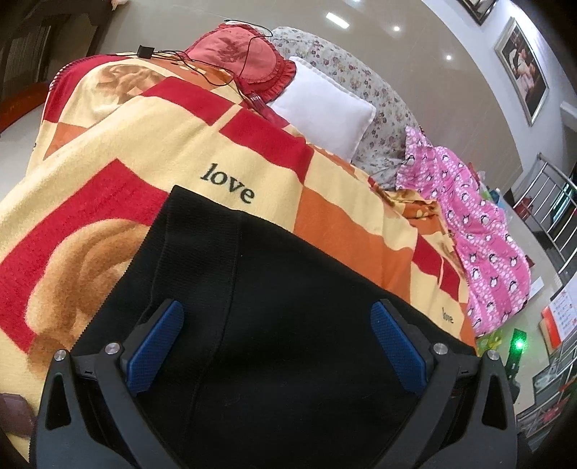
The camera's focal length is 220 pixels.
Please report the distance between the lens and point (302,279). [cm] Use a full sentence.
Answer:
Point (302,279) sits 15.3 centimetres from the camera.
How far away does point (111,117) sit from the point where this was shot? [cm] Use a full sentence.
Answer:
From the viewpoint of this photo, point (111,117) is 16.0 centimetres away.
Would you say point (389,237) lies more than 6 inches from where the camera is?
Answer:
yes
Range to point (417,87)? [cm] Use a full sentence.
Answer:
Point (417,87) appears at a camera distance of 88.2 centimetres.
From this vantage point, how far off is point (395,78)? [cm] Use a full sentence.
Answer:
The range from the camera to point (395,78) is 87.0 centimetres.
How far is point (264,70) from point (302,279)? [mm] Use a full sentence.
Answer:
In the real scene, point (264,70) and point (302,279) are separated by 756 millimetres, point to point.
